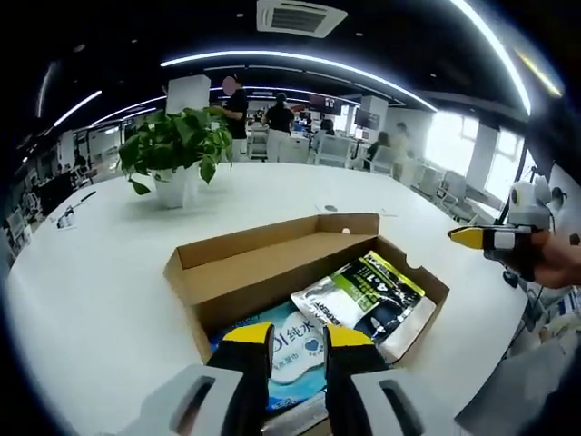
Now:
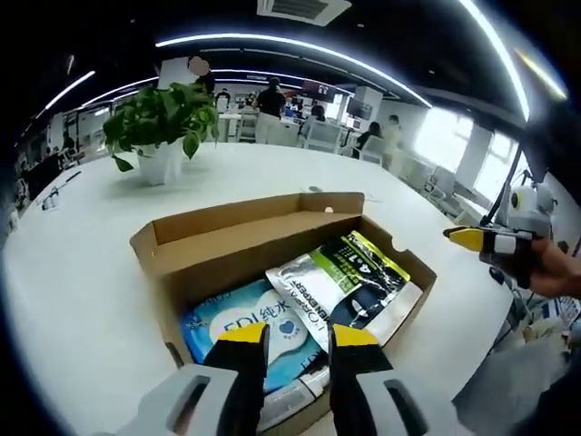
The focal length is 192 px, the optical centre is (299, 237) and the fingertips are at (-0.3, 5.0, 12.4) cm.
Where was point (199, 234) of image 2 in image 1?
[222, 259]
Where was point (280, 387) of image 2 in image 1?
[306, 399]
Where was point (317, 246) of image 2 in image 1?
[337, 268]
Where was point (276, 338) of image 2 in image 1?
[302, 355]
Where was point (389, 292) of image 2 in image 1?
[405, 308]
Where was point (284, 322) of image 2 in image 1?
[309, 340]
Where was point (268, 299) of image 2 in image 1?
[294, 320]
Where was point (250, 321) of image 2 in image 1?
[278, 340]
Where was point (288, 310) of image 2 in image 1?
[312, 329]
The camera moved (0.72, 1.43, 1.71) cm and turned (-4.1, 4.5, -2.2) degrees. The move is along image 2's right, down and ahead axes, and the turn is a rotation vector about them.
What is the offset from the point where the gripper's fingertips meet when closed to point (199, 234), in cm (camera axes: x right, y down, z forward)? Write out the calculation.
Same point in image 1: (222, 259)
Lens distortion: small
Without the rotation = (222, 259) rotated by (4.1, -4.5, 2.2) degrees = (204, 242)
Shift in y = 242 - 234 = 8 px, too small to triangulate
Depth ~ 28.1 cm
Right of the camera ~ -16.3 cm
Down from the camera ~ -0.4 cm
From the fingertips = (right, down, depth) - fingertips = (-16.3, -0.4, 28.1) - (-0.3, 5.0, 12.4) = (-16.0, -5.4, 15.7) cm
Would closing now pinch that exact spot? no
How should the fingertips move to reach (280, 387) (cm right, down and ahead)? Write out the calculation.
Same point in image 1: (306, 399)
Lens distortion: too large to triangulate
Depth ~ 13.7 cm
Right of the camera ~ -1.7 cm
Down from the camera ~ 13.9 cm
From the fingertips = (right, down, depth) - fingertips = (-1.7, 13.9, 13.7) - (-0.3, 5.0, 12.4) = (-1.4, 8.9, 1.3) cm
Would closing now pinch that exact spot? no
